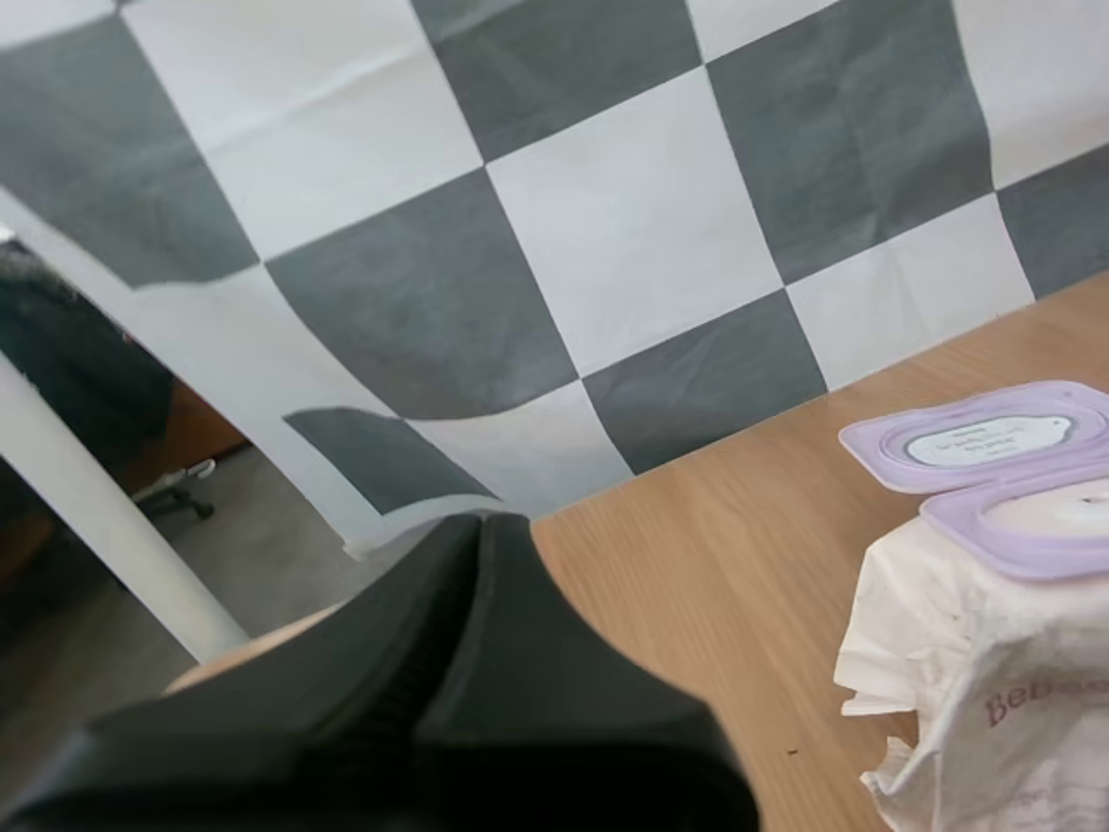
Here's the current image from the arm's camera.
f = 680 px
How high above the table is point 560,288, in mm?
~135 mm
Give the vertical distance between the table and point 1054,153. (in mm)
~88 mm
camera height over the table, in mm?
~262 mm
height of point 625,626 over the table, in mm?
~0 mm
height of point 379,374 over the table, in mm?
~132 mm
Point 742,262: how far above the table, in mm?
~101 mm
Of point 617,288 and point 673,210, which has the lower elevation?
point 617,288
